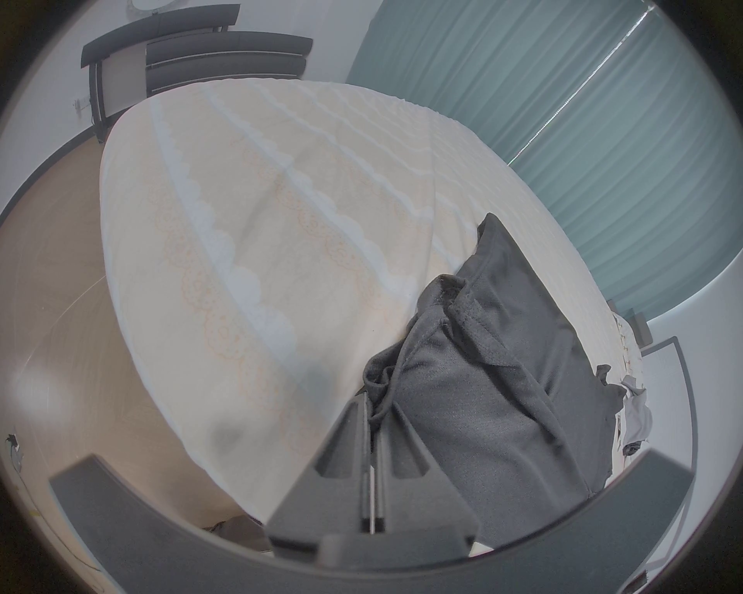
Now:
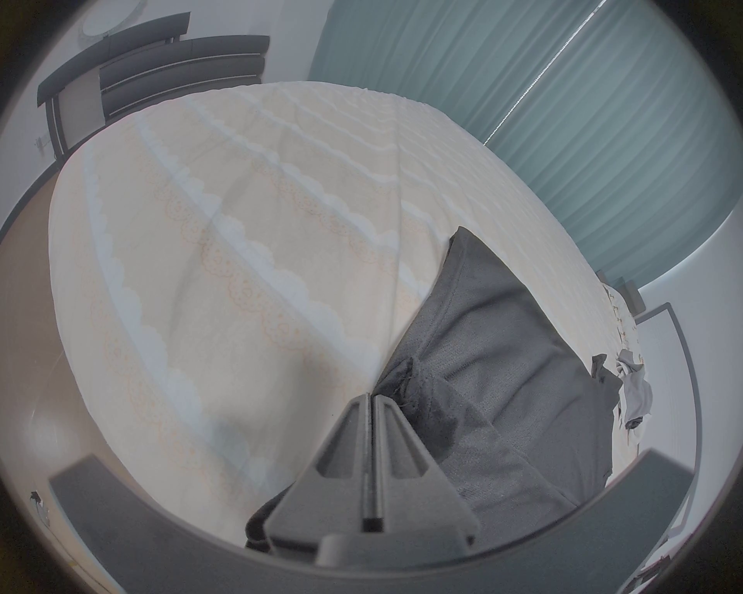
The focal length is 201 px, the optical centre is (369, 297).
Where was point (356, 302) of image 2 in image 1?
[399, 249]
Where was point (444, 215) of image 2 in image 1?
[470, 210]
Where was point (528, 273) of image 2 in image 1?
[540, 275]
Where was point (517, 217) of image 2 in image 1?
[534, 229]
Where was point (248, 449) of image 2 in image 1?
[296, 342]
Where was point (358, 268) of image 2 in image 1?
[401, 227]
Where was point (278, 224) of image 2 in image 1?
[339, 184]
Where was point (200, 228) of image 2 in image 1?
[275, 173]
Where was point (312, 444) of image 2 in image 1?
[355, 349]
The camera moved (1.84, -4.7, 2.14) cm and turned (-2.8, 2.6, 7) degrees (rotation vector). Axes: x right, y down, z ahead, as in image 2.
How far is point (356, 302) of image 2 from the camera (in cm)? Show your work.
Same point in image 1: (399, 249)
Lens distortion: small
Without the rotation = (399, 249) rotated by (2.8, -2.6, -7) degrees = (383, 236)
Disparity in y = 236 - 302 = -66 px
Pixels from centre = 236 - 297 = -61 px
Depth = (focal length * move down - pixels from centre * move ahead) / disparity = (201 * (-4.7) - (-61) * 2.14) / (-66) = (-944.7 - (-130.54)) / (-66) = -814.16 / (-66) = 12.3 cm
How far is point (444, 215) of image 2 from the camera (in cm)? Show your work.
Same point in image 1: (470, 210)
Lens distortion: too large to triangulate
Estimated depth: about 21.6 cm
